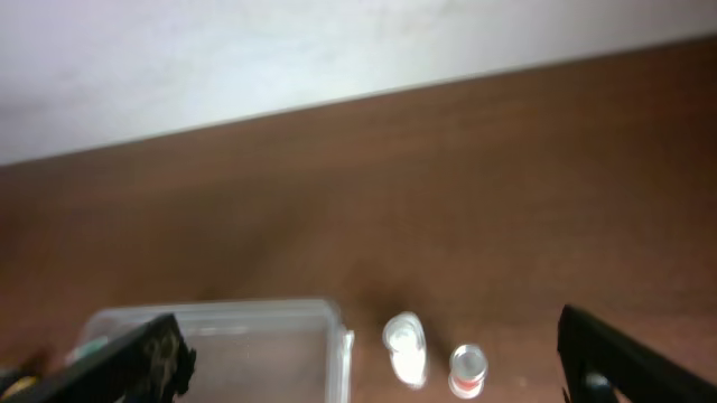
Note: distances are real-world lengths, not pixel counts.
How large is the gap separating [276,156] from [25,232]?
1.673 feet

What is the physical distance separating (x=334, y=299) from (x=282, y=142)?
12.13 inches

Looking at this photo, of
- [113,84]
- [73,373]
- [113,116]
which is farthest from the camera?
[113,116]

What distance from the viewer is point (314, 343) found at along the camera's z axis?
45.5 cm

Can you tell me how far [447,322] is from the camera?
1.421 ft

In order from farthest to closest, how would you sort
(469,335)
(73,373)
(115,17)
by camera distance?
(115,17), (469,335), (73,373)

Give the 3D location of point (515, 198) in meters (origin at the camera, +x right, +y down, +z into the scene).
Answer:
(0.220, -0.002, 0.496)

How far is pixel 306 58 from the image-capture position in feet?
1.977

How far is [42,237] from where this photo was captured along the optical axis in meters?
0.664

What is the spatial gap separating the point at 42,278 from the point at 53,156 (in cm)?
31.8

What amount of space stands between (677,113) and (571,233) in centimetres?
25.1

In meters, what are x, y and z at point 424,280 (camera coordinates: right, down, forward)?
(0.088, 0.103, 0.466)

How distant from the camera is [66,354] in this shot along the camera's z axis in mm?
527

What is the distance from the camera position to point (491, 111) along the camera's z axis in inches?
22.98

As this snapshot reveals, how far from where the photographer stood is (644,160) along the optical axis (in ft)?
1.584

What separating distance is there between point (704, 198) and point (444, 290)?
13.25 inches

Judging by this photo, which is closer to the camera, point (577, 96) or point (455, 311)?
point (455, 311)

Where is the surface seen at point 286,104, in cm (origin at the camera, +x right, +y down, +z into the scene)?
(-13.1, -18.1, 68.7)

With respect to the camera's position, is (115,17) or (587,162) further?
(115,17)

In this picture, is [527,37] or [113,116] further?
[113,116]

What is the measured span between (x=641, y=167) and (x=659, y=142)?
0.165 ft

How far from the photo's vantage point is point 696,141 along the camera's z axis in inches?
18.93

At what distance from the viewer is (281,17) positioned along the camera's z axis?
542 mm
